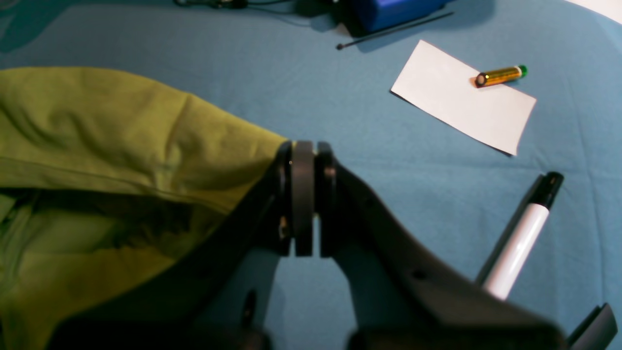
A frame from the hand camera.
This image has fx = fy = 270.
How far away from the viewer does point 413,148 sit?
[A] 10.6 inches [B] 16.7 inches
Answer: A
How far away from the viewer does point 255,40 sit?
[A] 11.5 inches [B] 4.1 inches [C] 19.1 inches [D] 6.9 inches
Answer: A
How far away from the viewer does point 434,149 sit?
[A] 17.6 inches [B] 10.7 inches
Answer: B
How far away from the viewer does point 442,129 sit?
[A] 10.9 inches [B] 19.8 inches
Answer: A
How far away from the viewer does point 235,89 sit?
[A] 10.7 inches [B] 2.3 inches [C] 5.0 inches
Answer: A
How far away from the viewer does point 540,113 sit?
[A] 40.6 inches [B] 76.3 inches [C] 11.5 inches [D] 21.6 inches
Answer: C
